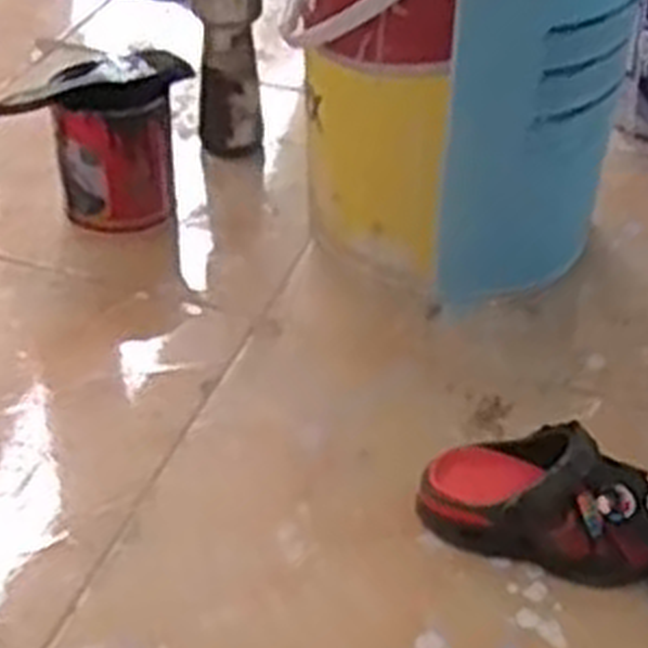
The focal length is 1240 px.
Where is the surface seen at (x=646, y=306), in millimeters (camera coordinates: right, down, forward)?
(288, -16, 1091)

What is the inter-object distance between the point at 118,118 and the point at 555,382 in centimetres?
44.5

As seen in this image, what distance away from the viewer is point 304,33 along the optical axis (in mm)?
1003

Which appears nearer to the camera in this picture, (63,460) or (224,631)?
(224,631)

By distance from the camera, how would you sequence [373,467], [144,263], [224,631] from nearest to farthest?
[224,631], [373,467], [144,263]

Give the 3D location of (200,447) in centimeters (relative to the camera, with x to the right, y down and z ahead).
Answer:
(-9.3, 9.4, 93.8)

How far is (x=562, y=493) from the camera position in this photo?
2.711ft

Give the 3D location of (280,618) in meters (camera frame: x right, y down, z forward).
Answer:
(-0.029, 0.194, 0.809)

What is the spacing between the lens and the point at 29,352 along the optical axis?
1.029 m

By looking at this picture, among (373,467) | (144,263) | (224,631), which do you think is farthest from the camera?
(144,263)

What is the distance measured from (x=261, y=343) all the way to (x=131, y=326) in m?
0.115

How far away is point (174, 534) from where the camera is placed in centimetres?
86.4

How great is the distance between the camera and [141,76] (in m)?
1.119

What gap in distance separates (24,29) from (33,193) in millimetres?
404

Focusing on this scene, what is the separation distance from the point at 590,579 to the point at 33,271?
57.2 cm

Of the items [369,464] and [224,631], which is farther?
[369,464]

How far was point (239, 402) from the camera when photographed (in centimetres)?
98.0

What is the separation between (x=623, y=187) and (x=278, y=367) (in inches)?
18.37

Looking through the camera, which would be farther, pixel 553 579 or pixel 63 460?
pixel 63 460

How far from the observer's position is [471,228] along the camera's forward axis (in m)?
1.043

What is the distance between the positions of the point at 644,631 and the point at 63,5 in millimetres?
1133

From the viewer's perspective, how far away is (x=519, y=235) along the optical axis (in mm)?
1060

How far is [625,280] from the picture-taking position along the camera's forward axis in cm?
112.7
